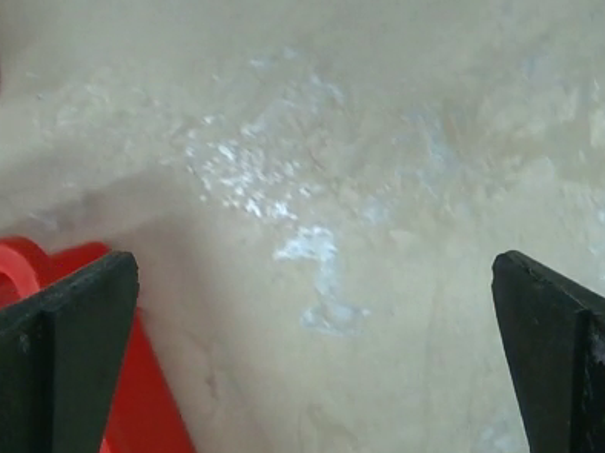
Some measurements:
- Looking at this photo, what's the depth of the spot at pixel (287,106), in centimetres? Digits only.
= 29.4
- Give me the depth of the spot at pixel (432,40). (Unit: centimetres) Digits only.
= 26.8
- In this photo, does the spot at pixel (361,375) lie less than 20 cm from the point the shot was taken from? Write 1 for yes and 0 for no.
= 0
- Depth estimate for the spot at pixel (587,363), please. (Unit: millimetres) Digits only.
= 95
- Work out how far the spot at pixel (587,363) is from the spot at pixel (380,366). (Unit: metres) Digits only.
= 0.221
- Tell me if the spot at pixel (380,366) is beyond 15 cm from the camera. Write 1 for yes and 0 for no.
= 1
